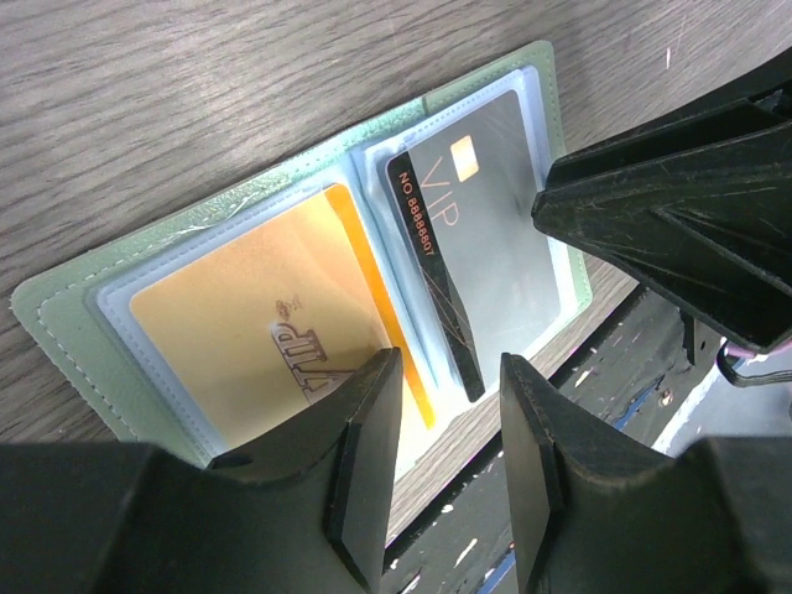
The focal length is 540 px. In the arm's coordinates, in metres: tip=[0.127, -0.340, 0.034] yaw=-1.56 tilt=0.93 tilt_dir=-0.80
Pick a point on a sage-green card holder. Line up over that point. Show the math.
Sage-green card holder: pixel (55, 308)
Going straight down, the gripper lands at: (406, 347)
Error right in the picture ~ -0.082 m
Error up in the picture ~ 0.029 m
Picture right, in the arm's axes = (cos(yaw), sin(yaw)) = (cos(-1.56), sin(-1.56)) = (0.011, -1.000)
Picture up, in the arm's axes = (-sin(yaw), cos(yaw)) = (1.000, 0.011)
Move = error right * picture right + error up * picture up = -0.082 * (0.011, -1.000) + 0.029 * (1.000, 0.011) = (0.028, 0.082) m
Goal = tip + move = (0.127, -0.340) + (0.028, 0.082) = (0.155, -0.258) m
Length of the move = sqrt(0.028**2 + 0.082**2) = 0.087 m
Already lined up (within 0.02 m)? 0.087 >= 0.02, so no
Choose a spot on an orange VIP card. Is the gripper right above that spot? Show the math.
Orange VIP card: pixel (266, 318)
Going straight down, the gripper lands at: (406, 347)
Error right in the picture ~ -0.041 m
Error up in the picture ~ 0.018 m
Picture right, in the arm's axes = (cos(yaw), sin(yaw)) = (cos(-1.56), sin(-1.56)) = (0.011, -1.000)
Picture up, in the arm's axes = (-sin(yaw), cos(yaw)) = (1.000, 0.011)
Move = error right * picture right + error up * picture up = -0.041 * (0.011, -1.000) + 0.018 * (1.000, 0.011) = (0.018, 0.041) m
Goal = tip + move = (0.127, -0.340) + (0.018, 0.041) = (0.145, -0.299) m
Length of the move = sqrt(0.018**2 + 0.041**2) = 0.045 m
Lined up (within 0.02 m)? 0.045 >= 0.02, so no
